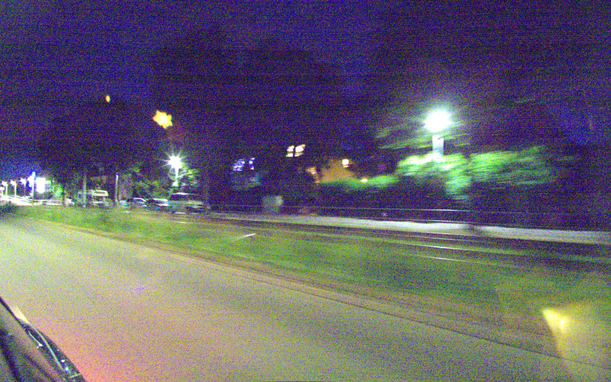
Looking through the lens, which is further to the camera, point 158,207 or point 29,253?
point 158,207

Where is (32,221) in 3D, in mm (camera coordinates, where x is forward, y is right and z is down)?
(20615, -17413, 1975)

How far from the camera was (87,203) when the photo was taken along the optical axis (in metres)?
45.0

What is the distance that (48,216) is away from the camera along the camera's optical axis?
1962 cm

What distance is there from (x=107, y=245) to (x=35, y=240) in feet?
13.5

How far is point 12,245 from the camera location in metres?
10.5

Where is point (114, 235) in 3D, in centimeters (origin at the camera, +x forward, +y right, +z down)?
(1155, -678, 162)

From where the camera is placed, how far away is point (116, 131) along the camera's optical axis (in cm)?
3950

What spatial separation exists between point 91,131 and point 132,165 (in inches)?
214

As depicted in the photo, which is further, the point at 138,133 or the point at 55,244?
the point at 138,133

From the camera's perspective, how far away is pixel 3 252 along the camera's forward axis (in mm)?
9018

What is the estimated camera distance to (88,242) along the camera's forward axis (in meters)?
10.8

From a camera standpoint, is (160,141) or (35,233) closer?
(35,233)

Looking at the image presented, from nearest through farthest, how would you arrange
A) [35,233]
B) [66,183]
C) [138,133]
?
[35,233] < [138,133] < [66,183]

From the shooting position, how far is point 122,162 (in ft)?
134

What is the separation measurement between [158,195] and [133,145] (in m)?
8.87

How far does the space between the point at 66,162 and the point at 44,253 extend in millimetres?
52782

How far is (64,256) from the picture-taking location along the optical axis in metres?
8.21

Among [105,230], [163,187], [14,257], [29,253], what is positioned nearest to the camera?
[14,257]

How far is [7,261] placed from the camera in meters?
7.73

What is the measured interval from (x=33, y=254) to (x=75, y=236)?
4462 mm

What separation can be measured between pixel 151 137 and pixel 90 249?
137ft

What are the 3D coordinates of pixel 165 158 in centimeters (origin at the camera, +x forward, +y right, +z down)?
(4833, -2062, -471)
